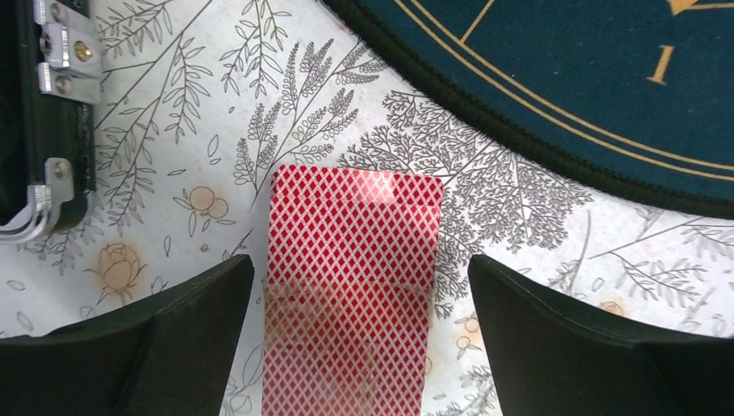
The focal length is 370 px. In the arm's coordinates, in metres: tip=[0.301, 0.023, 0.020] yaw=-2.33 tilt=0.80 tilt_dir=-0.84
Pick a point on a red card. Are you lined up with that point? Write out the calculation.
Red card: at (352, 246)
Where the gripper would land if lowered vertically: (363, 258)
Offset right in the image ≈ -0.004 m
Offset up in the image ≈ 0.007 m
Image right, in the arm's axes = (cos(yaw), sin(yaw)) = (cos(-2.33), sin(-2.33)) = (-0.688, -0.725)
Image up, in the arm's axes = (-sin(yaw), cos(yaw)) = (0.725, -0.688)
Move = offset right × image right + offset up × image up = -0.004 × (-0.688, -0.725) + 0.007 × (0.725, -0.688) = (0.008, -0.002) m
New position = tip + move = (0.301, 0.023) + (0.008, -0.002) = (0.309, 0.021) m
Length of the move = √(0.008² + (-0.002)²) = 0.008 m
Lined up (within 0.02 m)? 0.008 < 0.02, so yes
